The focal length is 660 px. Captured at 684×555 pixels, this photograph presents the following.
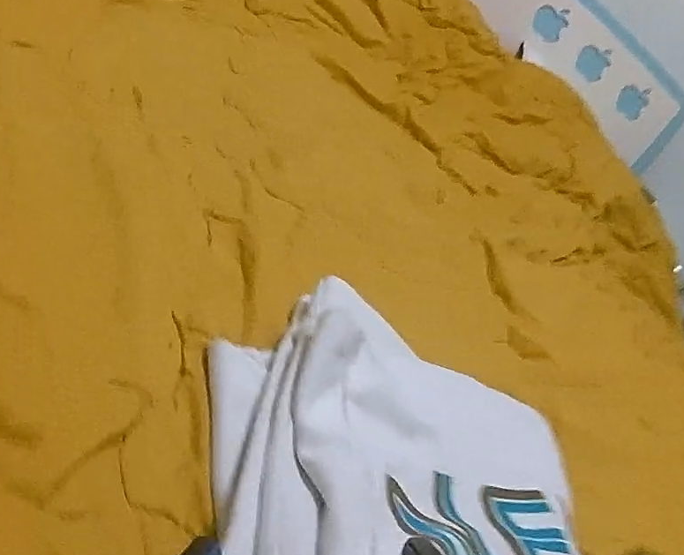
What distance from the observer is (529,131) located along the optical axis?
1.25m

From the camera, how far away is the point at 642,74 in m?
1.64

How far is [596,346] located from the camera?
2.404 ft

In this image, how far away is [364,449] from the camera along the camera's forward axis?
11.97 inches

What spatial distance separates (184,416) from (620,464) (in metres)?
0.43

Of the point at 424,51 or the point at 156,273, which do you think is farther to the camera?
the point at 424,51

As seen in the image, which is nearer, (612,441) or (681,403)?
(612,441)

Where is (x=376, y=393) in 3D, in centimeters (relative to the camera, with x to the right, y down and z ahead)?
(1.8, 6.0, 34.0)

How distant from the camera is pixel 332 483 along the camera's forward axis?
26.5cm

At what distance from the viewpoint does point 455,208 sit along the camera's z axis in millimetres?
778

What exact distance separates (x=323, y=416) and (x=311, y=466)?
0.03 meters

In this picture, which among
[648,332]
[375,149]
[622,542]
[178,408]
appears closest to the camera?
[178,408]

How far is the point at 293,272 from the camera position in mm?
426

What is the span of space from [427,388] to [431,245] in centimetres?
27.1

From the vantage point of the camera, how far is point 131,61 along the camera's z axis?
1.678 ft

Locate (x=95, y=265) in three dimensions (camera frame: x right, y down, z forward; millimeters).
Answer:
(-120, -9, 309)

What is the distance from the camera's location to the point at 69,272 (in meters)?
0.29

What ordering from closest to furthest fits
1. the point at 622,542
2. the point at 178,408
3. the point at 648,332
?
1. the point at 178,408
2. the point at 622,542
3. the point at 648,332

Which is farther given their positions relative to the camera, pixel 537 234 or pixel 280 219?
pixel 537 234

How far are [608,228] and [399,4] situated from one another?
1.984 feet

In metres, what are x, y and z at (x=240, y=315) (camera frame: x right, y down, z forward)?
(-0.056, 0.020, 0.363)

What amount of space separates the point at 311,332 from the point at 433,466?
96 millimetres

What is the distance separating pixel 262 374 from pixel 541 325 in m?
0.41
